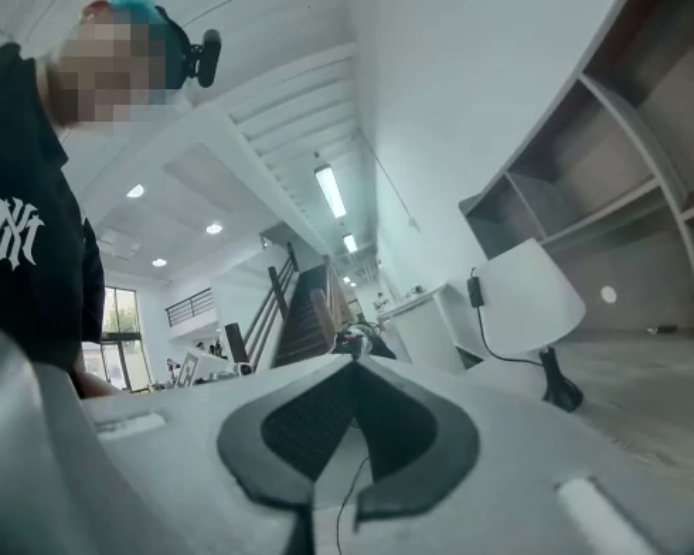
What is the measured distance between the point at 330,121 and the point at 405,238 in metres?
1.508

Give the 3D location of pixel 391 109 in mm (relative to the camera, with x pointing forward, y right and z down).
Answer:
(1129, 289, -1098)

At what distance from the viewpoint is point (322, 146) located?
83.24 inches

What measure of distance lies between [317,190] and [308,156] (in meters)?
0.700

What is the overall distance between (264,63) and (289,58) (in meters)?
0.192

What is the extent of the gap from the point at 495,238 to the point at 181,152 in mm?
2128

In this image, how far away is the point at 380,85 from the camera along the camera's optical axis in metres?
1.074

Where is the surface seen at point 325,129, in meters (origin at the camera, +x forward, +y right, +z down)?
(1.890, -0.244, -1.521)

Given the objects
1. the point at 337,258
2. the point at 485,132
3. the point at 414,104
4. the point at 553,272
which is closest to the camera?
the point at 553,272

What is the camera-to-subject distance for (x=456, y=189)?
0.937m

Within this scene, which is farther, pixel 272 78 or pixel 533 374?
pixel 272 78

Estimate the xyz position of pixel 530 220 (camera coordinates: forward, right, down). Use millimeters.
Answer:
(552, 607, -173)

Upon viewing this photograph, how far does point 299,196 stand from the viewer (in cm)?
286.7

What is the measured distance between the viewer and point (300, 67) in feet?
3.430

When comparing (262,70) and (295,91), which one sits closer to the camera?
(262,70)

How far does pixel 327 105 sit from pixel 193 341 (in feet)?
18.795

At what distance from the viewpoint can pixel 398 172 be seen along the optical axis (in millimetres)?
1595

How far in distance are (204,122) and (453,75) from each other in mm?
1610

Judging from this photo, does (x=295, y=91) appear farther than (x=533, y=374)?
Yes

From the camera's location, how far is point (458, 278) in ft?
4.678

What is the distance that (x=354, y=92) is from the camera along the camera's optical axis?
1.542 metres

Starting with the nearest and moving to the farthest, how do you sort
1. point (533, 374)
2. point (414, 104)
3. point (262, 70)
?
point (533, 374), point (414, 104), point (262, 70)

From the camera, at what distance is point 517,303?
308 millimetres
